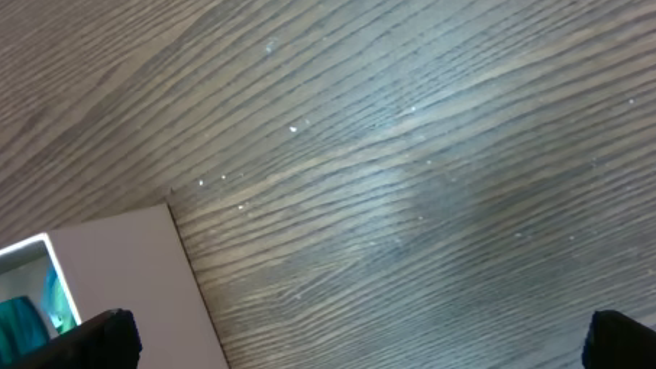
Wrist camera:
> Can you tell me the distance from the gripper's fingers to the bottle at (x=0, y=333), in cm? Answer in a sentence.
The distance from the fingertips to the bottle at (x=0, y=333) is 35cm.
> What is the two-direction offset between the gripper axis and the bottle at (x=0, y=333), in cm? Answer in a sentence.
In the gripper's frame, pointing the fingers straight at the bottle at (x=0, y=333) calls for a shift of 25cm to the left and 17cm down.
